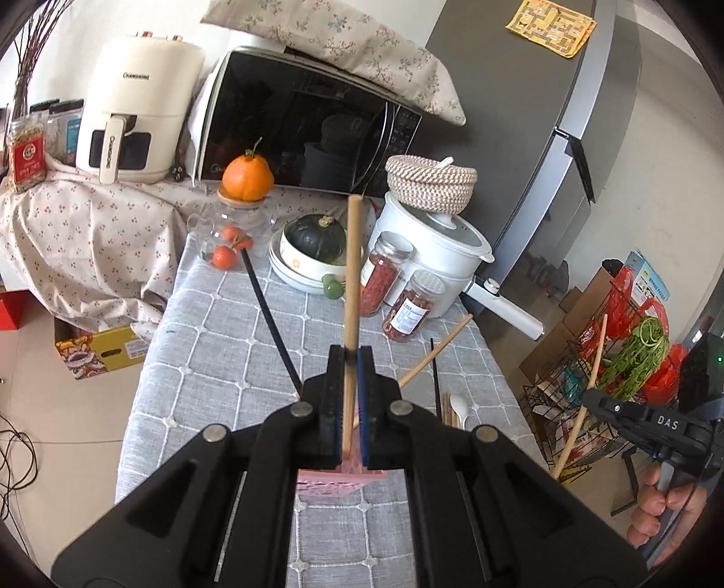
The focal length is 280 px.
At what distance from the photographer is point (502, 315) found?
1.663 feet

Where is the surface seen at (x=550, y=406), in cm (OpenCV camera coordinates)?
(51.3, 31.1, 52.2)

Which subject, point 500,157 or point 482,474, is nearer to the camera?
point 482,474

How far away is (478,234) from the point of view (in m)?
0.54

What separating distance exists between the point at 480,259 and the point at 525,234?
222mm

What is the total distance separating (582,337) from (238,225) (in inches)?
31.21

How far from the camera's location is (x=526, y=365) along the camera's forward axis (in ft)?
3.42

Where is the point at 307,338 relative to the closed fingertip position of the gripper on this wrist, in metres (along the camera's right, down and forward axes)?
(-0.062, 0.044, 0.269)

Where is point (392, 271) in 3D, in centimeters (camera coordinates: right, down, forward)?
(6.7, -2.1, 43.8)

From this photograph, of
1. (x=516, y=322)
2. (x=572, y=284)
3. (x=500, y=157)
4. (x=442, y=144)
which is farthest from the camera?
(x=572, y=284)

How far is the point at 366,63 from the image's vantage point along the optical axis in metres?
0.40

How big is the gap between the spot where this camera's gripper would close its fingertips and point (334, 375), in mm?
35

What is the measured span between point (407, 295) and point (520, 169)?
45.5 cm

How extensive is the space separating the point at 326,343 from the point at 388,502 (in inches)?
9.57

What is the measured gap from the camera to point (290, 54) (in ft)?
1.11

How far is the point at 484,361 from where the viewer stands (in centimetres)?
50.0

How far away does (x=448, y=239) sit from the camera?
0.42 m

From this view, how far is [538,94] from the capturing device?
17.70 inches

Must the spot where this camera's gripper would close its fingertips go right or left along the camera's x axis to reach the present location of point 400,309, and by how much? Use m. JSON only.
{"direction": "right", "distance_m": 0.081}

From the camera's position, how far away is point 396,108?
50.8cm

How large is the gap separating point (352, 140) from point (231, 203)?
29.2 centimetres

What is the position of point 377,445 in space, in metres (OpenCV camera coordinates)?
(0.008, 0.044, 0.067)

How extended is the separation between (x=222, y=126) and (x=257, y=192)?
145 mm

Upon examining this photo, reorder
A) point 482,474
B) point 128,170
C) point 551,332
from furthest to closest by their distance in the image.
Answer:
point 551,332 → point 128,170 → point 482,474

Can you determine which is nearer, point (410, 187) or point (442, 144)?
point (410, 187)

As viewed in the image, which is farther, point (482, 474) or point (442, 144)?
point (442, 144)

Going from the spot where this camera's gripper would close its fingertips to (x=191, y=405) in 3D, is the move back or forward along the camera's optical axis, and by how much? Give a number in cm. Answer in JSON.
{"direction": "forward", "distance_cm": 12.1}
